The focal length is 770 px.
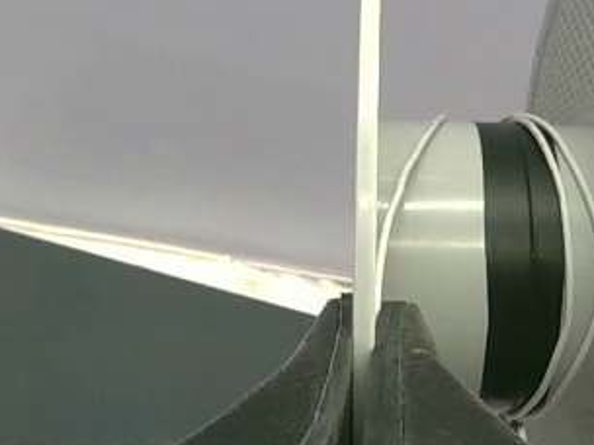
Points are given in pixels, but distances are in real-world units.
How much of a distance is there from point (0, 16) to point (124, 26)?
8.9 centimetres

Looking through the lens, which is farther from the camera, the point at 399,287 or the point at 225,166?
the point at 225,166

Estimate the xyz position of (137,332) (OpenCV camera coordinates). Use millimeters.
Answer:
(-132, 93, 673)

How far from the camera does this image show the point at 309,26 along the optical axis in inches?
25.62

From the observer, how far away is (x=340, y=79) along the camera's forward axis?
0.69 meters

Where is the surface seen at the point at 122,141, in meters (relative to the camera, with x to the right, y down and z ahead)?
(-0.155, -0.073, 0.721)

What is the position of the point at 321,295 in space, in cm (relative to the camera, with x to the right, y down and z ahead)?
(2.9, 8.1, 85.0)

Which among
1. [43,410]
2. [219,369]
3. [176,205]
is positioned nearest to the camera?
[43,410]

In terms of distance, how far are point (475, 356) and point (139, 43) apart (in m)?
0.53

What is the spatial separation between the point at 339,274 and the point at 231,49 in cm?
32.3

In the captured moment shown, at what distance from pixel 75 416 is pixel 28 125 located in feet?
0.84

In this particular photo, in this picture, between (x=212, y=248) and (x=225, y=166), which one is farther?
(x=212, y=248)

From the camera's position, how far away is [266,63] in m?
0.67

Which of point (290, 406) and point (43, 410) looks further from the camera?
point (43, 410)

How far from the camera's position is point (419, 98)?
71.8 cm

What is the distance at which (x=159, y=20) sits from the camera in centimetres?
63.5

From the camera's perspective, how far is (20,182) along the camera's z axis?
0.74m

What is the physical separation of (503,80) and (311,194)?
0.739 feet

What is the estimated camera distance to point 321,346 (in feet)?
0.39

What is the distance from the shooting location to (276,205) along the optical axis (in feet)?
2.63

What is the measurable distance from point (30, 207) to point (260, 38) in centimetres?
28.5

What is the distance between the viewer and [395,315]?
0.438ft

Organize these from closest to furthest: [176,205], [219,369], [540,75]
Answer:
[540,75]
[219,369]
[176,205]
